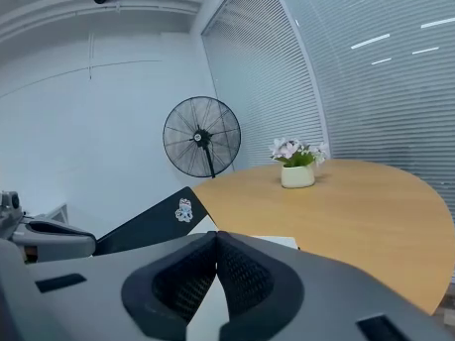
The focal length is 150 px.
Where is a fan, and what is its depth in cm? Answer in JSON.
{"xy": [201, 132], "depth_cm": 142.8}
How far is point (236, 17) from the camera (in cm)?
111.0
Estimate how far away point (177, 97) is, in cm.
166.1
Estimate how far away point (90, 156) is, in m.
1.251
